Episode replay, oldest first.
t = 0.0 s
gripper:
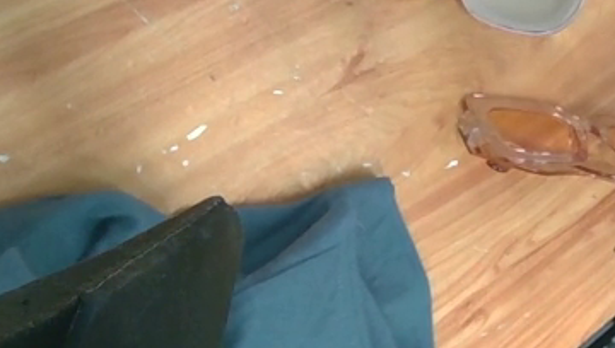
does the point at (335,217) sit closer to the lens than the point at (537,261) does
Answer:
Yep
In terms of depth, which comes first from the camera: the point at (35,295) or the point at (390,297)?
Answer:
The point at (35,295)
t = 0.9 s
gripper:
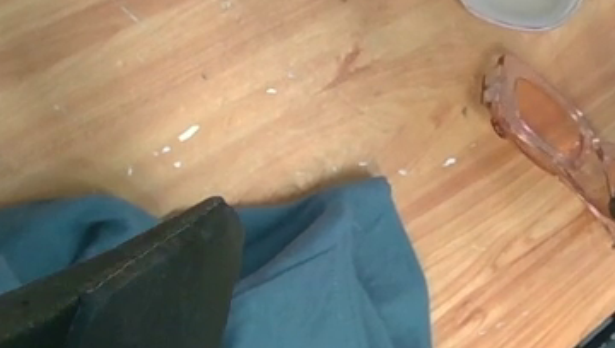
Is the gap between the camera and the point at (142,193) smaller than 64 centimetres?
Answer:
Yep
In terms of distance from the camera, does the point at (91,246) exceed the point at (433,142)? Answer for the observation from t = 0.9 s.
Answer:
Nope
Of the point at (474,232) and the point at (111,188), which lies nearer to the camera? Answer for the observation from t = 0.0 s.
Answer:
The point at (111,188)
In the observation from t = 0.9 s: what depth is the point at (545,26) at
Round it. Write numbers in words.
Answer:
Thirty-two centimetres
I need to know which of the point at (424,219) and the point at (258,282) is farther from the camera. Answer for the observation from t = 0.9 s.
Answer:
The point at (424,219)
